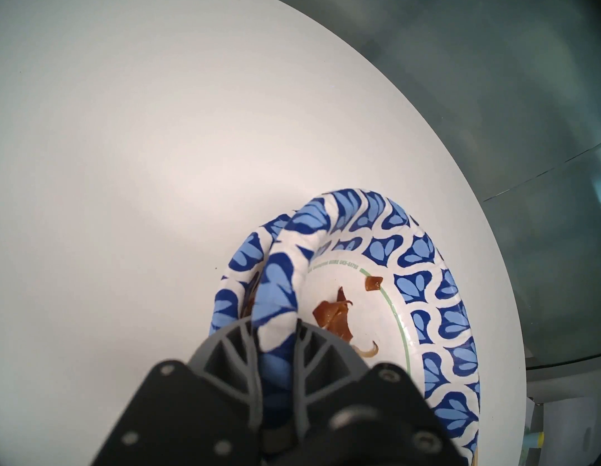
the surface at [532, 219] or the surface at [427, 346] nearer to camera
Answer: surface at [427, 346]
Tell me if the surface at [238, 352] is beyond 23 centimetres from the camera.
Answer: no
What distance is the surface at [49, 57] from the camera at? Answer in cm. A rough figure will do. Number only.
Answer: 15
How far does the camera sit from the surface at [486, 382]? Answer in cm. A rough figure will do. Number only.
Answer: 28
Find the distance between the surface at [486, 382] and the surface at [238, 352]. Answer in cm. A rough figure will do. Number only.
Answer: 33
